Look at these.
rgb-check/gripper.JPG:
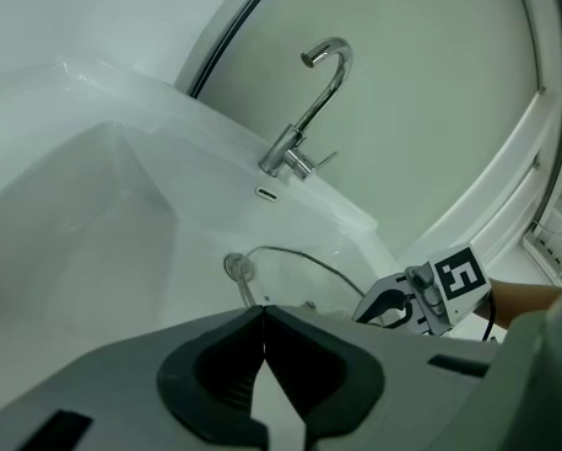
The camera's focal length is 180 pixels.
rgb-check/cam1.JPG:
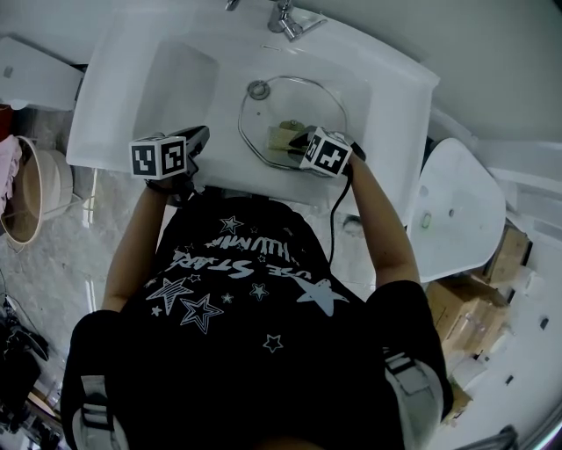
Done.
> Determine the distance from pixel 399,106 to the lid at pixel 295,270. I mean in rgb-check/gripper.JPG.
roughly 68.3 centimetres
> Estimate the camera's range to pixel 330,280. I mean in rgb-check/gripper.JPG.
roughly 46.7 centimetres
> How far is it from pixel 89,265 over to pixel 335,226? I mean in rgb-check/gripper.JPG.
roughly 50.0 centimetres
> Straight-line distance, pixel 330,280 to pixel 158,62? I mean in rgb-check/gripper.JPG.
roughly 61.9 centimetres
